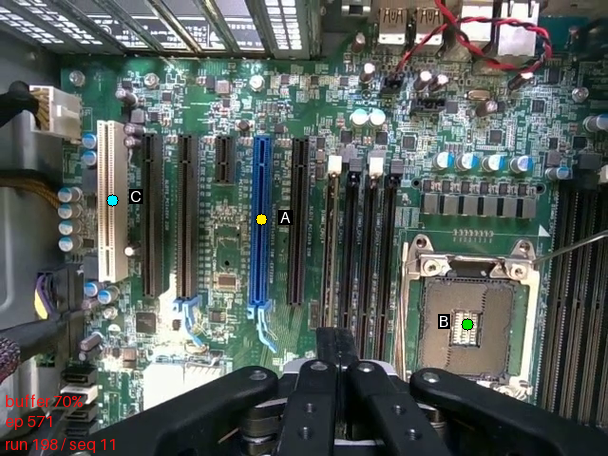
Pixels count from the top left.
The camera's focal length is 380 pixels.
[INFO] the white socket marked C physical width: 1.5 centimetres
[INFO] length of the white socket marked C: 8.4 centimetres
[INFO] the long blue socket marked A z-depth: 19.9 centimetres
